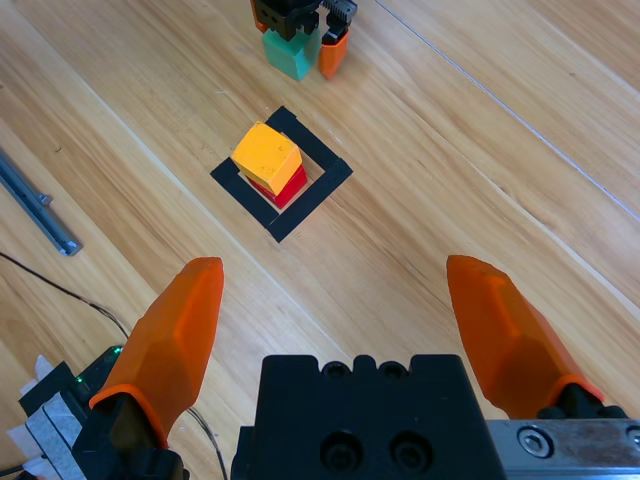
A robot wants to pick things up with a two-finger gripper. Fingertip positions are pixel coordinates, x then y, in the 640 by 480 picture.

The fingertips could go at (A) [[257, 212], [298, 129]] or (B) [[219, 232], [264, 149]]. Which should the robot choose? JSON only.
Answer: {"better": "A", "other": "finger_hits_object"}

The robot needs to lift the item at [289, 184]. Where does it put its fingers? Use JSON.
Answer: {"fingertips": [[250, 201], [292, 132]]}

